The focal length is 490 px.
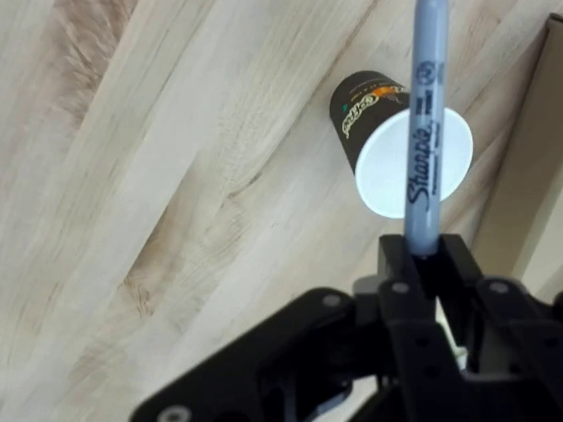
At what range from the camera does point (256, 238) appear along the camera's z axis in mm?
494

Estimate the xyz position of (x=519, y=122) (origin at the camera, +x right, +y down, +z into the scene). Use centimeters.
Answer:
(23.1, -8.6, 45.7)

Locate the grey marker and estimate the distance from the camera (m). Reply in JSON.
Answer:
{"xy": [427, 118], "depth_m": 0.150}

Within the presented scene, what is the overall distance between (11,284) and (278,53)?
31.0cm

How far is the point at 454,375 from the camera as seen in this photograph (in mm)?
85

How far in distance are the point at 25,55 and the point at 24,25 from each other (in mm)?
20

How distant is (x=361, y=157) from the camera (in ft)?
1.06

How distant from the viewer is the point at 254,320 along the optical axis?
1.857 feet

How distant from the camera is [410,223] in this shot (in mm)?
157

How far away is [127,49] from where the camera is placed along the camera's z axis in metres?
0.36

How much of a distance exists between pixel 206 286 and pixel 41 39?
0.27 meters

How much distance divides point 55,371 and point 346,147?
1.304 ft

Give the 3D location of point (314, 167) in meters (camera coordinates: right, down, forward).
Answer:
(0.031, -0.040, 0.458)

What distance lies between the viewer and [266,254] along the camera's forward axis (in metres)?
0.51

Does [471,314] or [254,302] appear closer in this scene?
[471,314]

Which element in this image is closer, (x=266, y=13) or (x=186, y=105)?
(x=266, y=13)

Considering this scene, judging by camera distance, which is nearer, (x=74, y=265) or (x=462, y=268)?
(x=462, y=268)

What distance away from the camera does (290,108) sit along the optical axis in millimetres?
415
